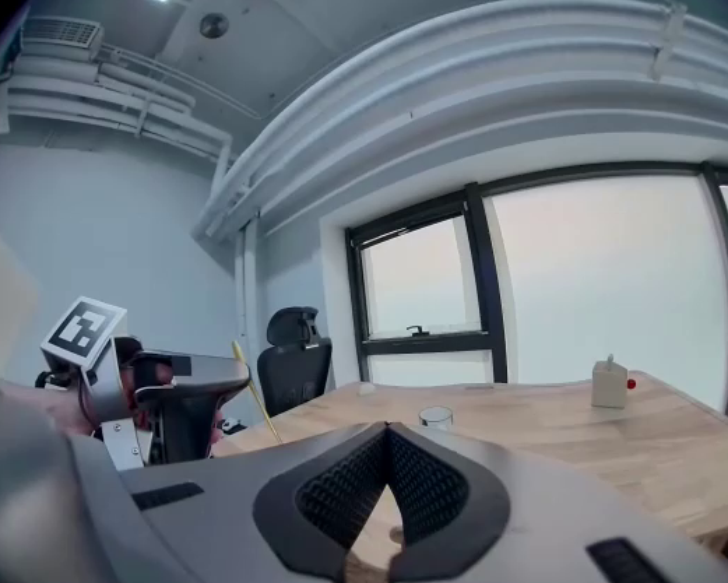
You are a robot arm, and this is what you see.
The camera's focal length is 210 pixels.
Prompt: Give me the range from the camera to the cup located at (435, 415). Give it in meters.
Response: 0.39 m

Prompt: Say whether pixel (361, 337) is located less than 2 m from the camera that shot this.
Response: yes

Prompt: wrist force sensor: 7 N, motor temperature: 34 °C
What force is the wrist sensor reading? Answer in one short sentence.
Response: The wrist force sensor reads 7 N.

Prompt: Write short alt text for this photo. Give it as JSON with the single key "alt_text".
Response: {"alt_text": "Gripper in front of a table in a room with large windows, a black office chair and pipes along the ceiling"}

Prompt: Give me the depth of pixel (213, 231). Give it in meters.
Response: 1.65 m

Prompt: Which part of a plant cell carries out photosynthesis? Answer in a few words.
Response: The chloroplast

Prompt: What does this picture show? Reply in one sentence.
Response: A wide-angle view over a gripper's dark, textured fingers shows a table with a few small objects on it, an office chair, and large windows in a room with exposed pipes.

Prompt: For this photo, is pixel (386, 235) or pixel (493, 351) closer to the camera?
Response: pixel (493, 351)

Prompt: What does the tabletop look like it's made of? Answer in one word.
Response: Wood

